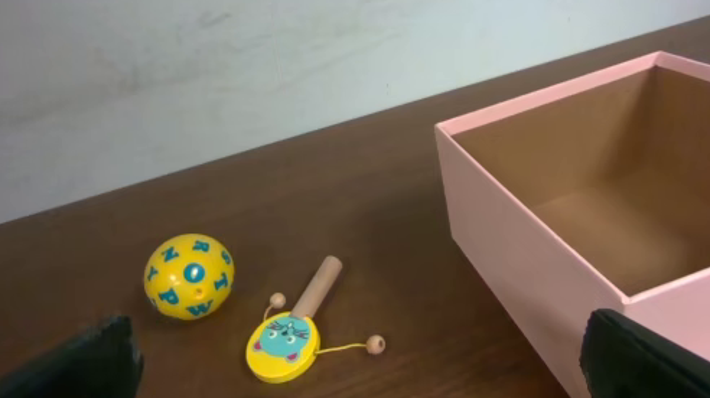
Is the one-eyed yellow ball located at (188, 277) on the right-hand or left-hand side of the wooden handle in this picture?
left
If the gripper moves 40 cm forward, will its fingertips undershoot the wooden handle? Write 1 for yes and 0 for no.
0
